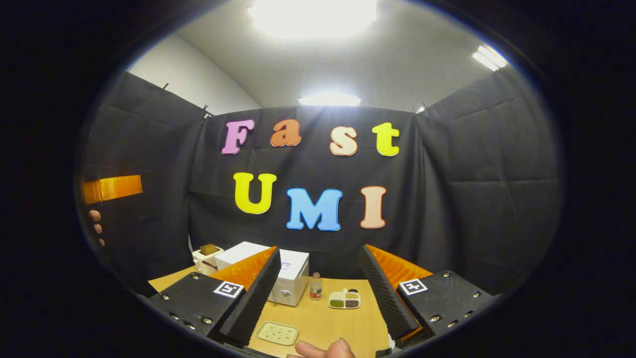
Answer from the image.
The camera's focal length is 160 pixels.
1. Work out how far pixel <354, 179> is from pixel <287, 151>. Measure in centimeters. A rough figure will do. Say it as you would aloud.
Forty-eight centimetres.
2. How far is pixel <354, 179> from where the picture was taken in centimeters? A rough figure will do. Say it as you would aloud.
Ninety-eight centimetres.
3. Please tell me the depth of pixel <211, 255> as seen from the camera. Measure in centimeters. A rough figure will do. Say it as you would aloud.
Sixty-eight centimetres.
